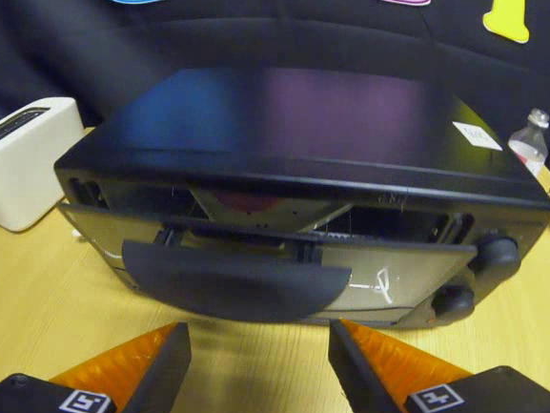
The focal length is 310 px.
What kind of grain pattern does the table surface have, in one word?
wood
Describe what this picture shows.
A gripper with orange fingers faces a black toaster oven with its door partly open on a wooden table, with a white appliance and a bottle on either side.
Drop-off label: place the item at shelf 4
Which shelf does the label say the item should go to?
shelf 4
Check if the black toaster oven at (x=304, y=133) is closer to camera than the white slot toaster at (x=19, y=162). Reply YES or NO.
YES
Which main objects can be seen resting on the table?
toaster oven, white toaster, bottle
